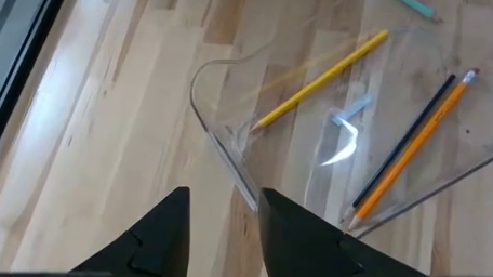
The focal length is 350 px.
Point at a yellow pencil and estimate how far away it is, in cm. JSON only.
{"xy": [336, 70], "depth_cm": 36.3}
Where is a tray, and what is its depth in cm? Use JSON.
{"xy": [480, 34], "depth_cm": 34.0}
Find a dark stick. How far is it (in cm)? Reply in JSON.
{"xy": [423, 116], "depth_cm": 32.7}
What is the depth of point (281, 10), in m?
0.411
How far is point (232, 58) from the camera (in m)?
0.407
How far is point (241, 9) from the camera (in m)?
0.427
